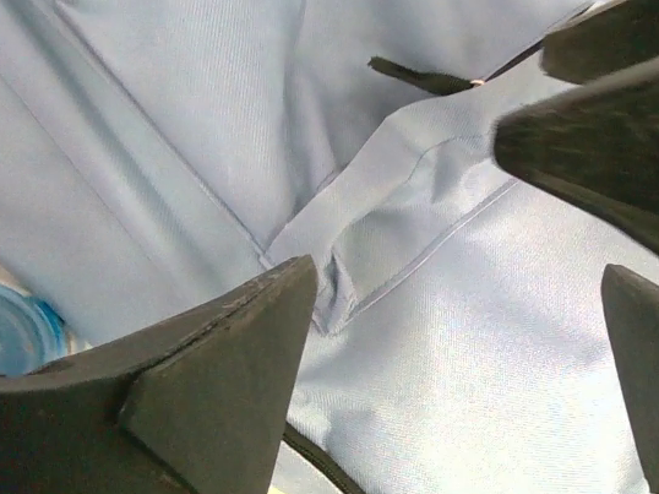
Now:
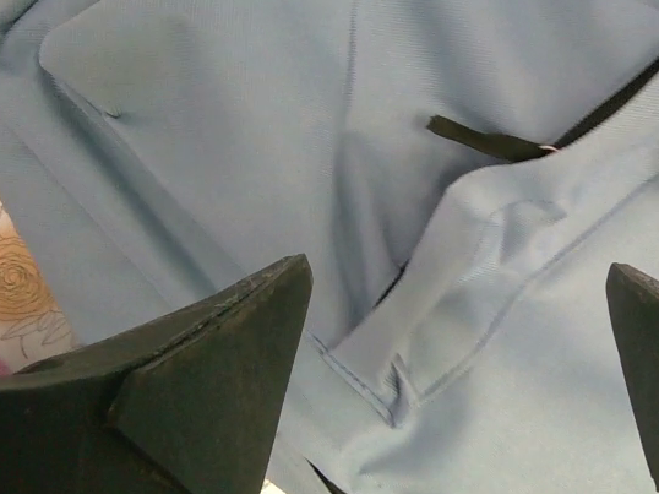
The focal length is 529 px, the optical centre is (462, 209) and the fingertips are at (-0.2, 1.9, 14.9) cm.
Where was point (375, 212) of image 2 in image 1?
[319, 124]
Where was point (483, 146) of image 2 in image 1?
[418, 82]
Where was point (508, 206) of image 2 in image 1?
[442, 144]
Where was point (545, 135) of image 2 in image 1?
[475, 73]
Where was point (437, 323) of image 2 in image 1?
[378, 230]
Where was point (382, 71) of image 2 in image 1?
[331, 13]
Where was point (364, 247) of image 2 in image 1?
[308, 147]
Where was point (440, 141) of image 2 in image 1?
[379, 77]
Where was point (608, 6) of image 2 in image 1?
out of view
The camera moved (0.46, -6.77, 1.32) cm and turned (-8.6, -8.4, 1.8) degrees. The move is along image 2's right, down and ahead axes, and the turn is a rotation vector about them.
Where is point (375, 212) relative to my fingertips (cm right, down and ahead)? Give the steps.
Same point in image 1: (319, 124)
Lens distortion: small
Without the rotation = (319, 124) rotated by (8.6, 8.4, -1.8) degrees = (392, 47)
Disparity in y = 47 - 212 = -165 px
Pixels from centre = 47 - 209 = -162 px
Depth = (focal length × move down - pixels from centre × move ahead) / disparity = (529 × (-6.77) - (-162) × 1.32) / (-165) = (-3581.33 - (-213.84)) / (-165) = -3367.49 / (-165) = 20.4 cm
Right of the camera = (x - centre x) × depth / focal length = (375 - 462) × 20.4 / 529 = -3.4 cm
Down from the camera = (y - centre y) × depth / focal length = (212 - 209) × 20.4 / 529 = 0.1 cm
From the fingertips = (right, down, depth) - fingertips = (-3.4, 0.1, 20.4) - (-0.2, 1.9, 14.9) = (-3.2, -1.8, 5.5) cm
Would the fingertips close on that exact spot? no
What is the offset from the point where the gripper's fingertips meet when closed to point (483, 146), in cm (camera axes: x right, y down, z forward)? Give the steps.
Same point in image 1: (418, 82)
Lens distortion: small
Without the rotation = (418, 82) rotated by (8.6, 8.4, -1.8) degrees = (490, -5)
Disparity in y = -5 - 146 = -151 px
Pixels from centre = -5 - 209 = -214 px
Depth = (focal length × move down - pixels from centre × move ahead) / disparity = (529 × (-6.77) - (-214) × 1.32) / (-151) = (-3581.33 - (-282.48)) / (-151) = -3298.85 / (-151) = 21.8 cm
Right of the camera = (x - centre x) × depth / focal length = (483 - 462) × 21.8 / 529 = 0.9 cm
Down from the camera = (y - centre y) × depth / focal length = (146 - 209) × 21.8 / 529 = -2.6 cm
From the fingertips = (right, down, depth) - fingertips = (0.9, -2.6, 21.8) - (-0.2, 1.9, 14.9) = (1.1, -4.5, 6.9) cm
Would the fingertips close on that exact spot? no
